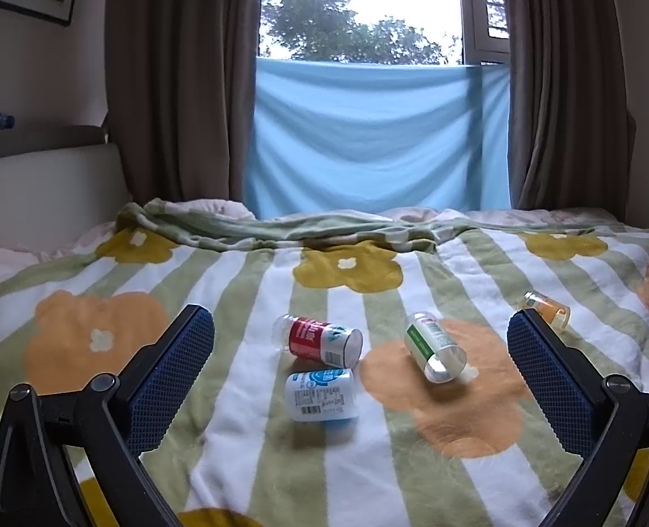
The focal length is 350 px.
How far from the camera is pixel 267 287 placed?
70.7 centimetres

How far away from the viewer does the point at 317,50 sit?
117.6 cm

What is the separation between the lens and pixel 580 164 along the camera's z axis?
43.01 inches

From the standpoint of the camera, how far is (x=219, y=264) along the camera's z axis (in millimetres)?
784

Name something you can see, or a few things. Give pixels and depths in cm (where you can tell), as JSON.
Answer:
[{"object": "fleecy blanket", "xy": [420, 486], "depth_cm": 28.9}, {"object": "bed", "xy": [79, 373]}, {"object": "red-labelled cup", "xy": [318, 339], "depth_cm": 47.8}, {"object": "small orange-tinted cup", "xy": [546, 309]}, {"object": "blue-and-white cup", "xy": [322, 396], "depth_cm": 37.0}, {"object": "green-labelled clear cup", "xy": [433, 346]}]

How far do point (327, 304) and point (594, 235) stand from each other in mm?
748

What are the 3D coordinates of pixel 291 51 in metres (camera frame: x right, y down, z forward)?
(-0.148, -0.805, 1.174)

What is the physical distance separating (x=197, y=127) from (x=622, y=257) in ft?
4.224

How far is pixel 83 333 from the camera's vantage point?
451 millimetres

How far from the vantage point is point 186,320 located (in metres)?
0.102

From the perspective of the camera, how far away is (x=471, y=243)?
2.669ft

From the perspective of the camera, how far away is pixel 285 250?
86.8 cm

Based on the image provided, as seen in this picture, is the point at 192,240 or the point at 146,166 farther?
the point at 146,166

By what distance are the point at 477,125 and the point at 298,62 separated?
76.2cm

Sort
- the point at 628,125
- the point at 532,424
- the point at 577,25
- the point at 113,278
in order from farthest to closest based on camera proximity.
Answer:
the point at 628,125, the point at 577,25, the point at 113,278, the point at 532,424

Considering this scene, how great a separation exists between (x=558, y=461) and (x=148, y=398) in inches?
15.24

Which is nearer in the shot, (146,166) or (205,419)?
(205,419)

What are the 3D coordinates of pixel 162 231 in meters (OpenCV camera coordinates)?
(-0.431, -0.070, 0.858)
